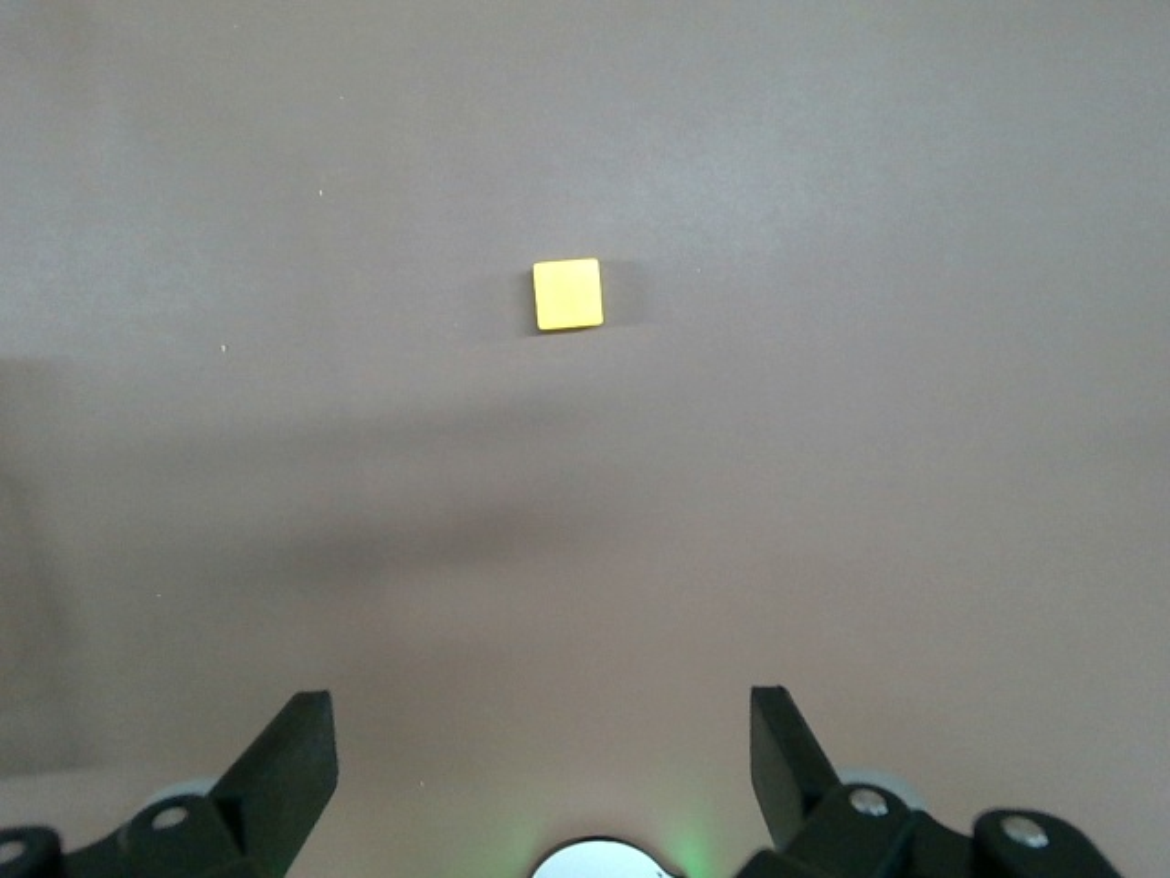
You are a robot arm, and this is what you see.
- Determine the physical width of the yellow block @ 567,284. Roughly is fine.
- 5 cm wide.
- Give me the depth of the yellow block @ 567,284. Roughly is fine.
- The camera is 54 cm from the yellow block @ 567,284.
